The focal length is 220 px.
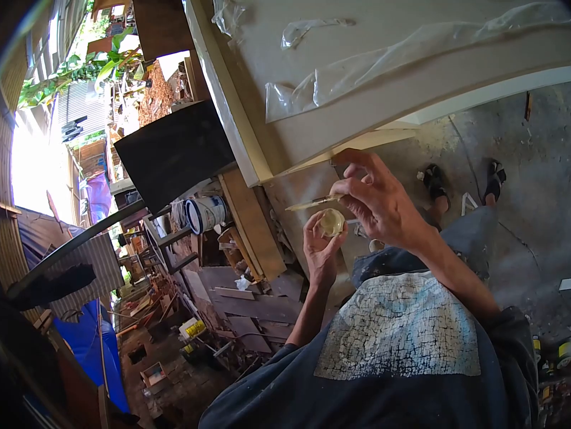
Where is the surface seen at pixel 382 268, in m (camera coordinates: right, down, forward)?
(0.225, 0.128, 0.468)

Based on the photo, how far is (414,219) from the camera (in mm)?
246

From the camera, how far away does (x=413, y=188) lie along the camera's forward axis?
1106 mm

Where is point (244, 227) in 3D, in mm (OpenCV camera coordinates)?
(-241, 72, 1264)

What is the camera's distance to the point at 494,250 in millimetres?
406

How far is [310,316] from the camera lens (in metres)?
0.419

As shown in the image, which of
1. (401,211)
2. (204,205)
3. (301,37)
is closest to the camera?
(301,37)

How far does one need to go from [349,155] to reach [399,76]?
0.512 feet

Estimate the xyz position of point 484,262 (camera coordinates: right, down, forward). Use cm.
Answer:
(49.6, 11.9, 36.7)

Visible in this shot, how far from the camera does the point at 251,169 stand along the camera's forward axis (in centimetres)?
19.0

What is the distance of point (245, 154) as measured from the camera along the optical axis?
0.188 metres

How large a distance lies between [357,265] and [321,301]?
0.169 metres

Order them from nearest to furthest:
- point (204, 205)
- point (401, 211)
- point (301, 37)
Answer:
point (301, 37), point (401, 211), point (204, 205)

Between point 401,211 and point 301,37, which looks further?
point 401,211

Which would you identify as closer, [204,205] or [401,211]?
[401,211]

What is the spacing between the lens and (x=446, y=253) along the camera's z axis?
0.234m

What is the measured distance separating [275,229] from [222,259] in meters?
0.950

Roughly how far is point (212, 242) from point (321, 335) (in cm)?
188.0

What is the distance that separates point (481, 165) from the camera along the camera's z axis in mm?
768

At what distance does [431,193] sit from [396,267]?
0.761 m

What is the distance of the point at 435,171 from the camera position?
0.942m

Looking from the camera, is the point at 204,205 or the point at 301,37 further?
the point at 204,205

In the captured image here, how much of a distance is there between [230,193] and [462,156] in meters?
1.329
